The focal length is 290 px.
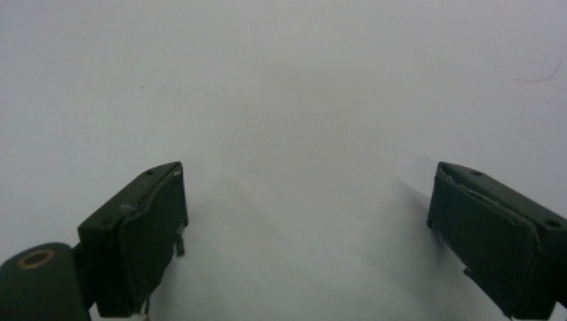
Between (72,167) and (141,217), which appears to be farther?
(72,167)

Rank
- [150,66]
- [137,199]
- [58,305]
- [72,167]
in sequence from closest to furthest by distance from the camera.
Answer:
[58,305], [137,199], [72,167], [150,66]

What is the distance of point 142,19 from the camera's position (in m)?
0.152

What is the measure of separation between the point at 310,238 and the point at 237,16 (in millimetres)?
119

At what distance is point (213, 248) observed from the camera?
0.099 m

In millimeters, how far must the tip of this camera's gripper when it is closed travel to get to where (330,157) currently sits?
13

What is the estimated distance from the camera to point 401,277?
0.316ft

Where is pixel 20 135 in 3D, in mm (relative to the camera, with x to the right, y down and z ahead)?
(-108, -10, 119)

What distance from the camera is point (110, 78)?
0.437 ft

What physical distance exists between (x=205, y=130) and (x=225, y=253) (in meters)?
0.051

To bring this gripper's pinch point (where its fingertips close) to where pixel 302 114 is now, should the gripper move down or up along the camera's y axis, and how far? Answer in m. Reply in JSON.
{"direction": "up", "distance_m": 0.026}

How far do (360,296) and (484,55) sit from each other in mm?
129

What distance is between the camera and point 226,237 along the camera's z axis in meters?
0.101

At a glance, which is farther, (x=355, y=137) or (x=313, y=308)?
(x=355, y=137)

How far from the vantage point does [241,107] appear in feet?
0.412

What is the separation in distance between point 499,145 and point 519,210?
0.232 feet

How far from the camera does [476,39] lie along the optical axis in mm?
146

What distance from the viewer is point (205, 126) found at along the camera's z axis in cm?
12.1

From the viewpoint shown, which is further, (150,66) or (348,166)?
(150,66)

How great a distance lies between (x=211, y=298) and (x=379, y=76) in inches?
4.51

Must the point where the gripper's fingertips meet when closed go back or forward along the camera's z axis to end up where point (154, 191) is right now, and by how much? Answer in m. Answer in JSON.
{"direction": "back", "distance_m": 0.040}

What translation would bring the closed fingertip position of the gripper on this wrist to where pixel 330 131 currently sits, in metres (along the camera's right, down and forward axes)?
(0.011, -0.018, 0.008)

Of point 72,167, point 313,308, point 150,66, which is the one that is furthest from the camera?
point 150,66

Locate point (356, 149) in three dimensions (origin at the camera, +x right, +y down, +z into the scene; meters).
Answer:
(0.029, -0.004, 0.117)

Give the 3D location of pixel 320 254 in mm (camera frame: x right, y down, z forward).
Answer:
(13, 32, 99)

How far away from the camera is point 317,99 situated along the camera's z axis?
0.419ft
